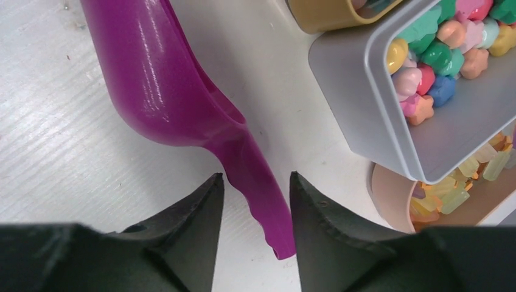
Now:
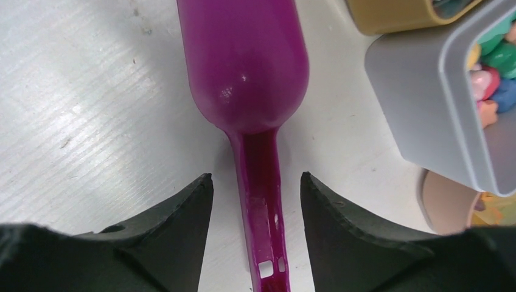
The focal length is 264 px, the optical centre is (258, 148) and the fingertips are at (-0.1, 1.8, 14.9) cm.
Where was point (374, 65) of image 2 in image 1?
[316, 62]
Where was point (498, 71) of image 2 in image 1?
[432, 68]
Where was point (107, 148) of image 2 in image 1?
[44, 146]
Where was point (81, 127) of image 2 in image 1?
[12, 125]
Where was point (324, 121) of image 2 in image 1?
[271, 117]
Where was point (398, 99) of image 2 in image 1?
[339, 94]
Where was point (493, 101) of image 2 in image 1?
[430, 96]
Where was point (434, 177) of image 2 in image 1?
[380, 169]
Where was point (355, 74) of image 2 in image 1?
[299, 70]
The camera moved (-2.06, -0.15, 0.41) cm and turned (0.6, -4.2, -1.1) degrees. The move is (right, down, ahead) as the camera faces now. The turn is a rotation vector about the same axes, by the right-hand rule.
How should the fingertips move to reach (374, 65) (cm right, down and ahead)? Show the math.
Same point in image 1: (316, 62)
Lens distortion: small
Without the rotation = (316, 62) rotated by (-0.6, 4.2, 1.1) degrees = (338, 65)
Shift in x = 338 − 374 = -36 px
Pixels from centre = 338 − 258 = 80 px
Depth = (focal length × move right − pixels from centre × move ahead) / shift = (264 × (-2.06) − 80 × 0.41) / (-36) = (-543.84 − 32.8) / (-36) = -576.64 / (-36) = 16.0 cm
Right of the camera = (x − centre x) × depth / focal length = (374 − 258) × 16.0 / 264 = 7.0 cm
Down from the camera = (y − centre y) × depth / focal length = (65 − 148) × 16.0 / 264 = -5.0 cm
Offset = (right, down, depth) − fingertips = (7.0, -5.0, 16.0) − (-0.1, 1.8, 14.9) = (7.1, -6.8, 1.1) cm
Between the fingers? no
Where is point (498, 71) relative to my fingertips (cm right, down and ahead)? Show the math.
Same point in image 1: (432, 68)
Lens distortion: small
Without the rotation = (432, 68) rotated by (-0.6, 4.2, 1.1) degrees = (462, 71)
Shift in x = 462 − 498 = -36 px
Pixels from centre = 462 − 258 = 204 px
Depth = (focal length × move right − pixels from centre × move ahead) / shift = (264 × (-2.06) − 204 × 0.41) / (-36) = (-543.84 − 83.64) / (-36) = -627.48 / (-36) = 17.4 cm
Right of the camera ≈ 16.0 cm
Down from the camera ≈ -5.1 cm
Offset = (right, down, depth) − fingertips = (16.0, -5.1, 17.4) − (-0.1, 1.8, 14.9) = (16.1, -6.9, 2.5) cm
Between the fingers? no
